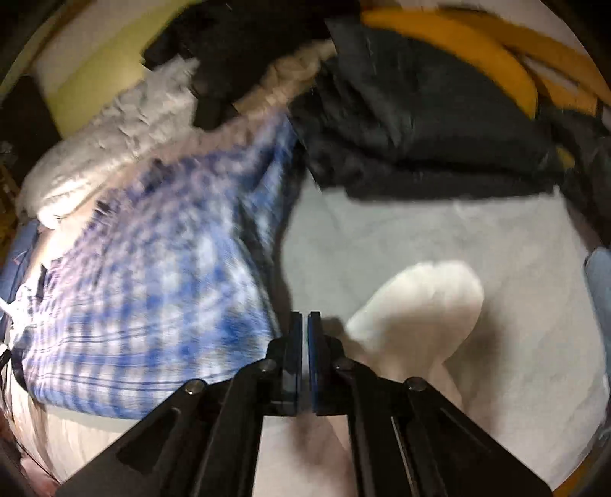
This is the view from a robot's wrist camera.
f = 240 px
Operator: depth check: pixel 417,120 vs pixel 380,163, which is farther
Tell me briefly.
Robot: It's pixel 380,163.
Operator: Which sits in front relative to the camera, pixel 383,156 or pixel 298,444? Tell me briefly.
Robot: Pretty sure it's pixel 298,444.
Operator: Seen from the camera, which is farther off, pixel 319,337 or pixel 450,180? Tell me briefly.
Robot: Pixel 450,180 is further away.
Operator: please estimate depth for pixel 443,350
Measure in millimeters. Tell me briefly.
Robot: Pixel 443,350 sits about 109 mm away.
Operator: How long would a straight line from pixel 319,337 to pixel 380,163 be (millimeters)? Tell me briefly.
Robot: Around 124 mm.
